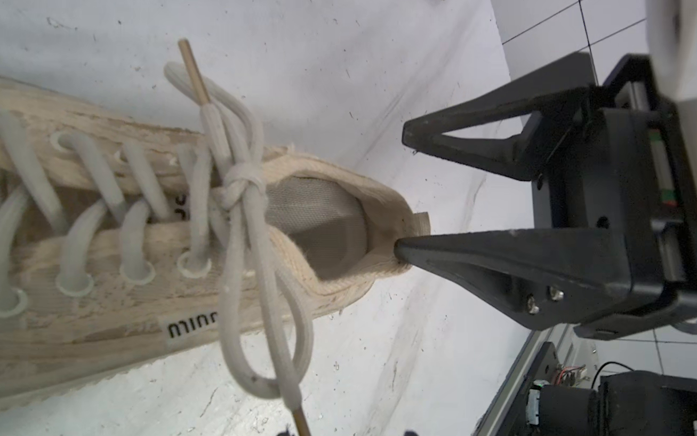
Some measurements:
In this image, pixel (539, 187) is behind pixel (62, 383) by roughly 10.5 centimetres.
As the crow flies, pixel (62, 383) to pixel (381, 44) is 31.8 centimetres.
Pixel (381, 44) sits 32.8 centimetres from the camera.
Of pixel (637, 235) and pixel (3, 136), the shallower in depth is pixel (3, 136).
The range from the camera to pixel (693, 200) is 13.4 centimetres.
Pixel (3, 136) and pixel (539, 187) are 22.1 centimetres apart.
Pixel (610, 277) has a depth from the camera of 12.2 centimetres.
